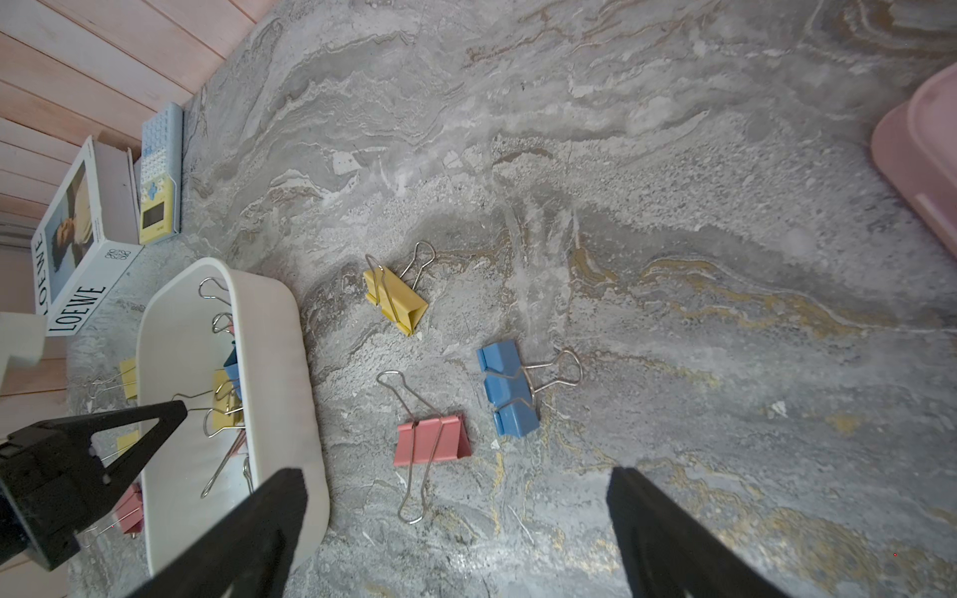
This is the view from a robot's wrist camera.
> In this image, is the blue clip at (506, 382) narrower than 5 cm?
Yes.
> Estimate depth: the blue clip at (506, 382). A rough figure will do.
20 cm from the camera.
> Estimate the distance from the camera to the box. A rough figure will do.
Close to 47 cm.
> Depth of the pink clip at (453, 447) from the viewer? A rough figure will do.
The camera is 21 cm from the pink clip at (453, 447).
